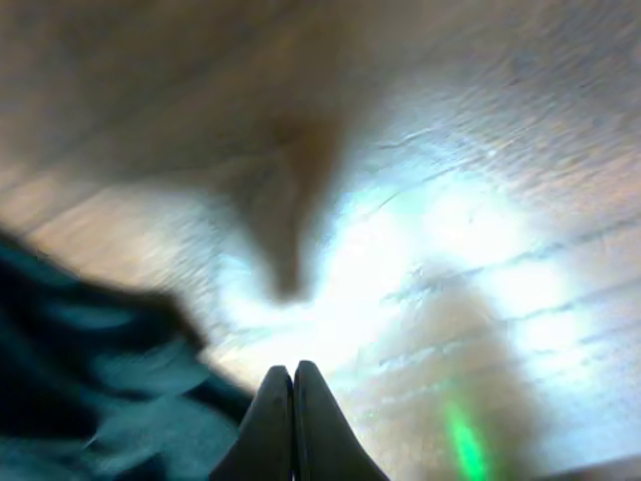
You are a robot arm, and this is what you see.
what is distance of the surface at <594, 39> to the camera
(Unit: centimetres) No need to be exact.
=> Its depth is about 7 centimetres.
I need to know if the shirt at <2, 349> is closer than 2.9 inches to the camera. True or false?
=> false
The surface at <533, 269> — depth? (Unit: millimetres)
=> Its depth is about 105 millimetres.
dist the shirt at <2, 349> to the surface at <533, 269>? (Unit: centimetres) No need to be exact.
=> Around 13 centimetres.
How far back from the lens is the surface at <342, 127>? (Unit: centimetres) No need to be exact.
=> 8 centimetres or so.
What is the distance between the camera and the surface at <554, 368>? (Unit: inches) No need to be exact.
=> The depth is 5 inches.
